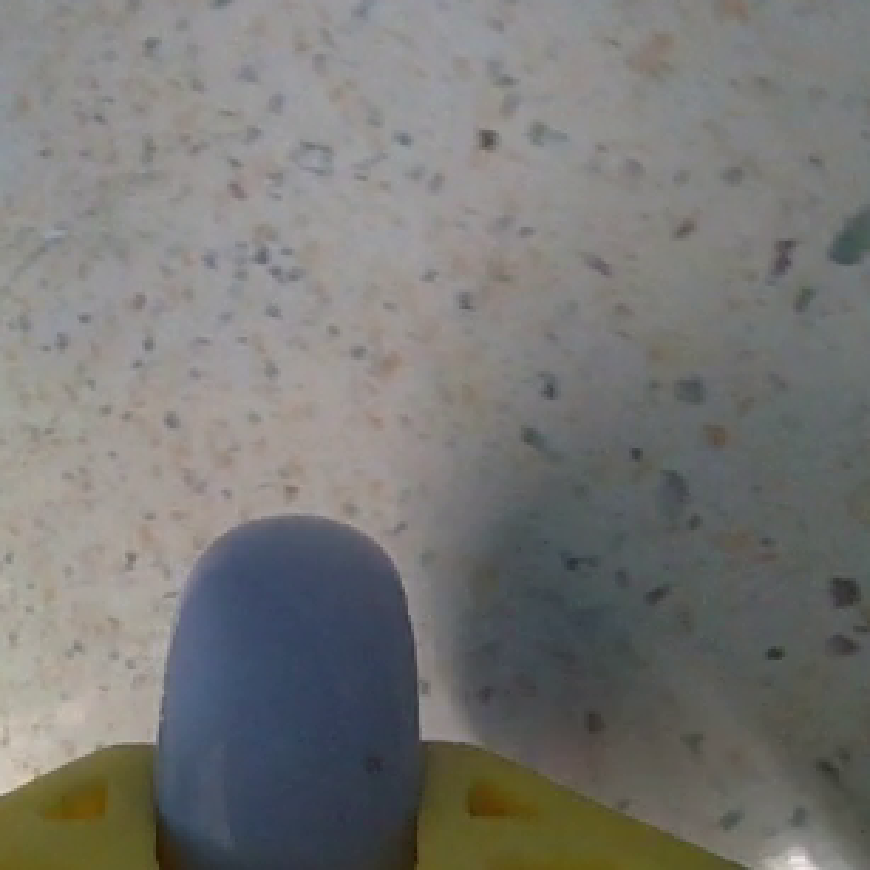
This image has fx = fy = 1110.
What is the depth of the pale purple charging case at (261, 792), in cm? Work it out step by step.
True size ≈ 1.9 cm
Opposite edges: (154, 792), (420, 792)
Size in pixels = 420 - 154 = 266 px
Depth = focal length × true size / size in pixels = 1110 × 1.9 / 266 = 7.9 cm
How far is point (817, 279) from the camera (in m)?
0.093
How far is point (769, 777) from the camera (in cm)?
9.8
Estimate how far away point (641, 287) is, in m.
0.106
